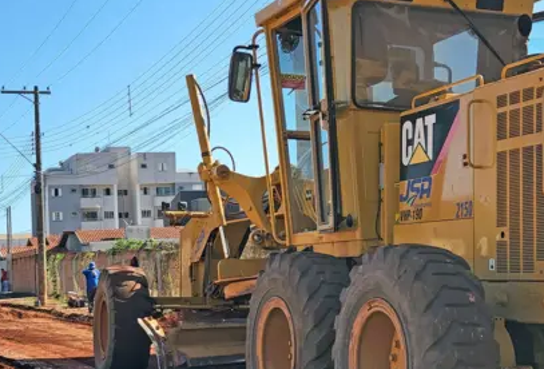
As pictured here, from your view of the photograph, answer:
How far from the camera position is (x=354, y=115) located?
7228 mm

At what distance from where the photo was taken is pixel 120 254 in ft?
127

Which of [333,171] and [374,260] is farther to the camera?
[333,171]

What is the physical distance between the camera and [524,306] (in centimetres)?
574

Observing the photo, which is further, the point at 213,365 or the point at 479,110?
the point at 213,365

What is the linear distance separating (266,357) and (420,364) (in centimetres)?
249

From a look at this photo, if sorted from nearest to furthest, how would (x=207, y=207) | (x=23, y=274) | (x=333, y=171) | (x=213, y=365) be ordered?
(x=333, y=171) → (x=213, y=365) → (x=207, y=207) → (x=23, y=274)

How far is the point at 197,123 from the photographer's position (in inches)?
417

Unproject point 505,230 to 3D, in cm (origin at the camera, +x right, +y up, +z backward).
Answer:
(149, -29, -599)

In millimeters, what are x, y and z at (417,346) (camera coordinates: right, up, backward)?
(837, -934, -5422)

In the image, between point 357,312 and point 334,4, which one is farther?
point 334,4

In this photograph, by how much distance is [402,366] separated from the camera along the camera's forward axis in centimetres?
573

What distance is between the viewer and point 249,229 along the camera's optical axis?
10.9m

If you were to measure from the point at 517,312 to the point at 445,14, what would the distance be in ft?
9.08

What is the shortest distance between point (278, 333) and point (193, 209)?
5.71 meters

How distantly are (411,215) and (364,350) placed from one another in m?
1.22

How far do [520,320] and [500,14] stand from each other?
9.74 ft

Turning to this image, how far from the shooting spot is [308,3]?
298 inches

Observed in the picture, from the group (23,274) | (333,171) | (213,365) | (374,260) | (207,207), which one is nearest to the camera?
(374,260)

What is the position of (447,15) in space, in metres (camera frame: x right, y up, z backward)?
(1.40, 1.35, -7.53)

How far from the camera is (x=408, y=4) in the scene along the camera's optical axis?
24.4ft

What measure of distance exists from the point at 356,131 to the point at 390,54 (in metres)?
0.69

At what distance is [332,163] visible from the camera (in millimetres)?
7306
